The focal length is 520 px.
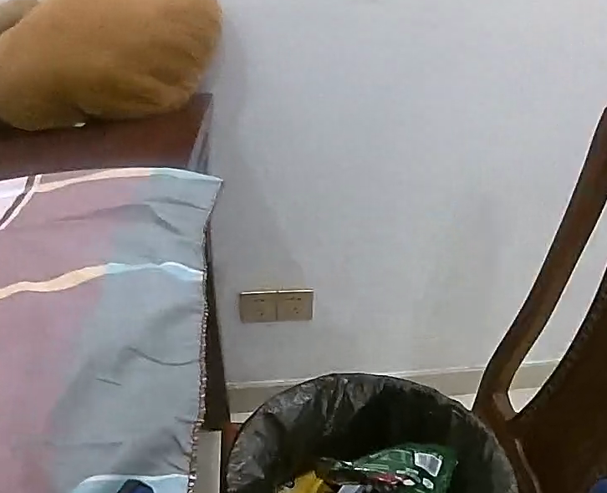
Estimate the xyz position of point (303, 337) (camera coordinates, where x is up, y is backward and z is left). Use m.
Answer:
(-0.225, -1.267, 0.002)

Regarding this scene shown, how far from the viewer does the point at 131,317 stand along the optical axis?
30.2 centimetres

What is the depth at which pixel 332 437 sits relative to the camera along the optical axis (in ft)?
1.586

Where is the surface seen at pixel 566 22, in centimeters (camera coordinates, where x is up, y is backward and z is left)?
(50.6, -92.4, -53.2)

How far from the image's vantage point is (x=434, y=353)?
134.5 centimetres

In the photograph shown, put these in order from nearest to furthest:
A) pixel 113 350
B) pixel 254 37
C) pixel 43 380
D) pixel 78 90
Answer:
1. pixel 43 380
2. pixel 113 350
3. pixel 78 90
4. pixel 254 37

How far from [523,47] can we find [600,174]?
527mm

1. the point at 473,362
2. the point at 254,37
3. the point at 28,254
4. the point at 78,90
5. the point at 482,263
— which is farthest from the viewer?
the point at 473,362

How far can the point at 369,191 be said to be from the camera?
3.576 feet

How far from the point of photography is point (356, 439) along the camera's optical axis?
1.613 feet

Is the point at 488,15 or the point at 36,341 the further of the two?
the point at 488,15

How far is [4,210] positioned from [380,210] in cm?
80.8

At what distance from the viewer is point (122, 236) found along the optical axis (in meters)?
0.397

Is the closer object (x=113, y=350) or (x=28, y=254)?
(x=113, y=350)

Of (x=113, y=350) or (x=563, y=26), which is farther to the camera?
(x=563, y=26)

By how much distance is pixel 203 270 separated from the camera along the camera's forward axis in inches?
15.10

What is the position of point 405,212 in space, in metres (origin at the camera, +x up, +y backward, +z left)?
(0.077, -1.123, -0.224)

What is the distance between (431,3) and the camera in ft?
2.945

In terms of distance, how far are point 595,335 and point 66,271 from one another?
541mm

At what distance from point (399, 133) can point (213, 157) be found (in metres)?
0.376

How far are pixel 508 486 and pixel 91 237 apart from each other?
0.407 m

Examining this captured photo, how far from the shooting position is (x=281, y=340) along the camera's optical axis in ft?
4.157

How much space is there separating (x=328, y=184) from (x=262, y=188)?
137 mm
